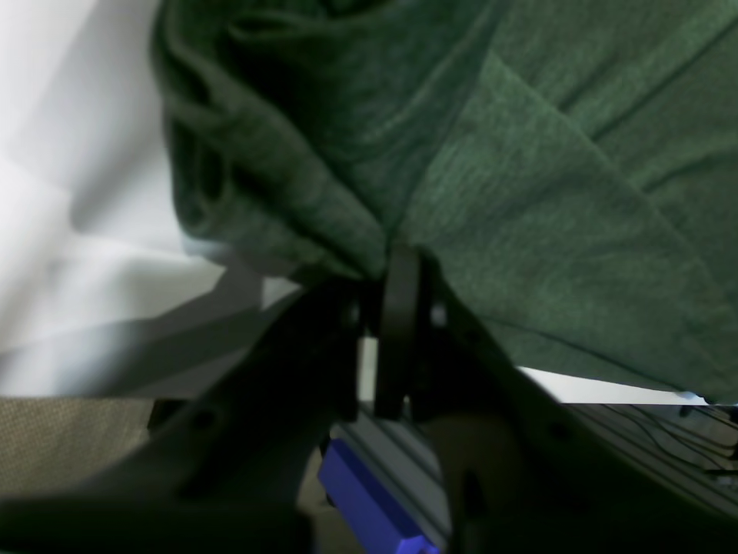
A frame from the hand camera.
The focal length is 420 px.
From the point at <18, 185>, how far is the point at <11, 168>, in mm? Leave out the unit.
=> 3
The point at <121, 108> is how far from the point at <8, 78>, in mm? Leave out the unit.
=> 17
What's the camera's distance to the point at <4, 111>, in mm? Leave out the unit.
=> 76
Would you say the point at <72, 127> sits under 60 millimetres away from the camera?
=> No.
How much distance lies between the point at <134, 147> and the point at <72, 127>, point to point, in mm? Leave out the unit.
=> 11
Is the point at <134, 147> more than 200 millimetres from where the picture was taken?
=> No.
